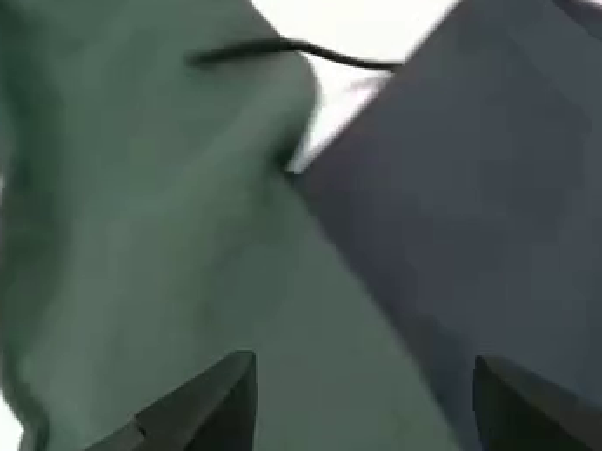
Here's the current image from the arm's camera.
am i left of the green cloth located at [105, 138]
No.
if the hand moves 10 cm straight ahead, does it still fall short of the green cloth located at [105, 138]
Yes.
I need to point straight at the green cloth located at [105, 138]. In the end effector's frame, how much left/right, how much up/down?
Left by 11.9 cm, then up by 2.2 cm.
